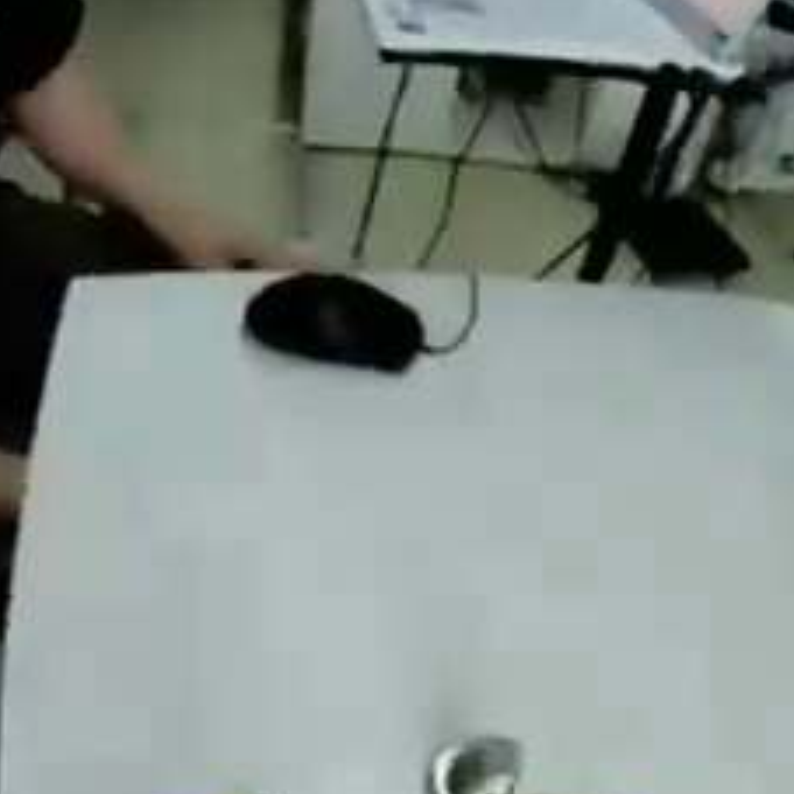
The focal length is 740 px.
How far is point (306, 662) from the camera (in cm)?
34.9
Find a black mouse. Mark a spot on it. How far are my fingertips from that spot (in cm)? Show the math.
Where the fingertips would meet: pixel (428, 783), depth ≈ 12.8 cm
Black mouse: pixel (313, 316), depth ≈ 44.6 cm
Forward = object depth - fingertip depth = 44.6 - 12.8 = 31.8 cm
Right of the fingertips ≈ -4.4 cm
Down from the fingertips ≈ -15.6 cm
Straight-line distance = √(forward² + right² + down²) = √(31.8² + (-4.4)² + (-15.6)²) = 35.7 cm
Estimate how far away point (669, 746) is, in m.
0.341
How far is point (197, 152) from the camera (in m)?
2.013
